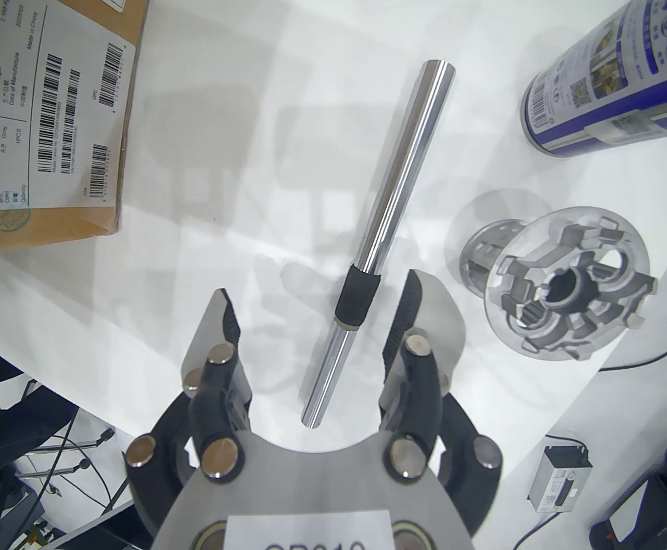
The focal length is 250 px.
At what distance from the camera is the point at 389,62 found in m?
0.12

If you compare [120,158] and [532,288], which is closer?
[532,288]

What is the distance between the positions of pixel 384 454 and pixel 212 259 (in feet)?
0.53

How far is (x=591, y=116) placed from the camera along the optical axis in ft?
0.26

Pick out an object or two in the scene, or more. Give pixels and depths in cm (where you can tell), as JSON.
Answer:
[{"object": "grey cast-metal hub", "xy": [563, 284], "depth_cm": 9.0}, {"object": "shiny metal rod", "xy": [400, 183], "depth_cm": 12.7}, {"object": "blue-and-white can", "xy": [593, 92]}]

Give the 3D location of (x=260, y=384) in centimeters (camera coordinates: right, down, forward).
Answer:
(-5.2, 8.7, 20.2)

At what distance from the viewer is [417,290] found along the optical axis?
0.10 metres

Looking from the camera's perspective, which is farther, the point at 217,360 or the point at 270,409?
the point at 270,409

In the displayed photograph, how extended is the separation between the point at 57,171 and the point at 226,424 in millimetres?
173

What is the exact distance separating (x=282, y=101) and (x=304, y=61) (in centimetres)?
2.4

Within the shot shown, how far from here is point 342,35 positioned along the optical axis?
0.407 feet

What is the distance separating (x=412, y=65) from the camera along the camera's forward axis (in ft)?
0.40

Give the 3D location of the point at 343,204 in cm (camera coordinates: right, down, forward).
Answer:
(1.0, -4.1, 14.9)

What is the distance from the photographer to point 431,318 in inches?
3.51

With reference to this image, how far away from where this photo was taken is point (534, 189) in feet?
0.42

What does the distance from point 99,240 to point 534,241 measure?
0.906ft

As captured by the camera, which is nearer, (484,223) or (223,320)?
(223,320)

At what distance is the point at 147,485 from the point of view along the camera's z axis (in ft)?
0.20
